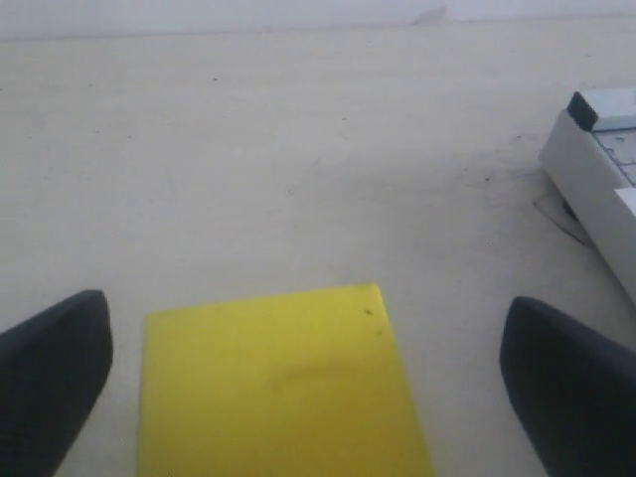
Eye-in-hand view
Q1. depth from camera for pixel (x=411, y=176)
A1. 24.7cm

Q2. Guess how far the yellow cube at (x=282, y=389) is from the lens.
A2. 11.5cm

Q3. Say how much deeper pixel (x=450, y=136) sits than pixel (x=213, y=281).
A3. 6.3cm

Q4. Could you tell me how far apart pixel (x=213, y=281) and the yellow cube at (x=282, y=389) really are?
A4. 9.6cm

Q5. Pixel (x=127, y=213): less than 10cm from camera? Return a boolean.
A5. False

